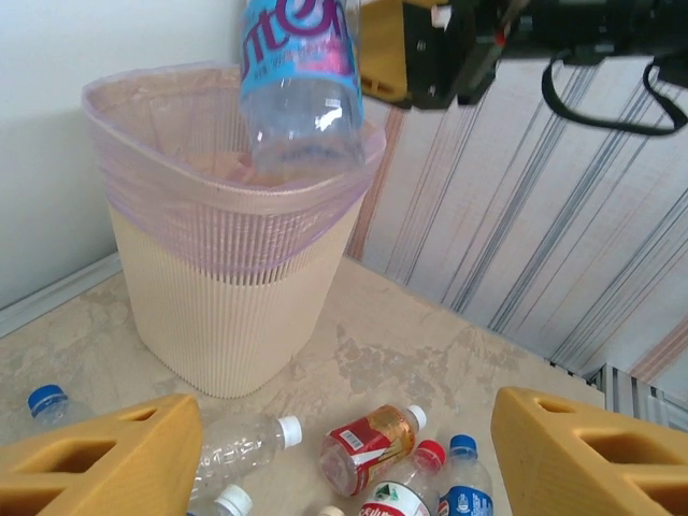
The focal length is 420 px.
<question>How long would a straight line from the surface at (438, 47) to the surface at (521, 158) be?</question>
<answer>44.2 cm</answer>
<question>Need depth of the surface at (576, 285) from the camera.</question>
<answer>65.6 cm</answer>
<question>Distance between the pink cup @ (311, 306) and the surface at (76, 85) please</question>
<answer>I can't see the pink cup here.</answer>
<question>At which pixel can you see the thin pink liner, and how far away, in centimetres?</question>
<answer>(215, 224), 32.1 cm</answer>
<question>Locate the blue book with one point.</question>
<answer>I don't see the blue book anywhere in the frame.</answer>
